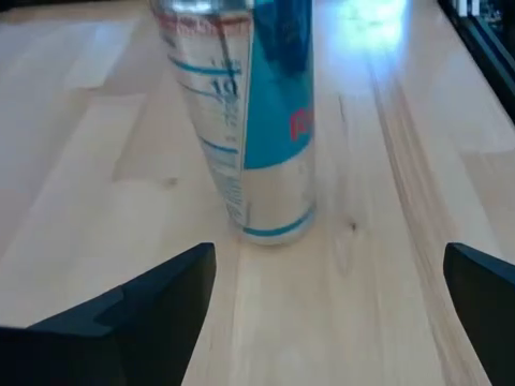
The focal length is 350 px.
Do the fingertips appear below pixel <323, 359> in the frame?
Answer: No.
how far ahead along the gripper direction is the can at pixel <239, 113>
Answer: 3.5cm.
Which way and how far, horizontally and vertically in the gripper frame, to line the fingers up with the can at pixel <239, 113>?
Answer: Left by 3.0cm, up by 4.1cm.
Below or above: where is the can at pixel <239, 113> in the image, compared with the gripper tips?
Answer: Above.
